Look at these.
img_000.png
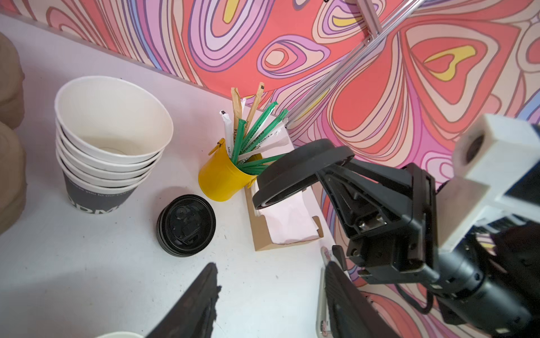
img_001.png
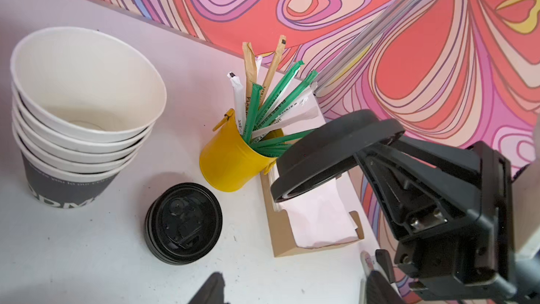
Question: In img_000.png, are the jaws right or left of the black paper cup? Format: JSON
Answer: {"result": "right"}

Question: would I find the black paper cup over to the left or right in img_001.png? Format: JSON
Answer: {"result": "left"}

